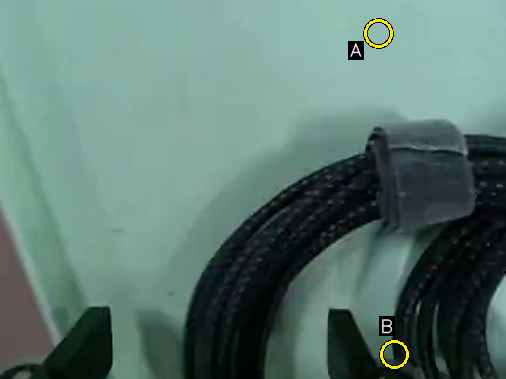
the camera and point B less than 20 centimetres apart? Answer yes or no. Yes.
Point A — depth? About 14 centimetres.
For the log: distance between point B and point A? About 11 centimetres.
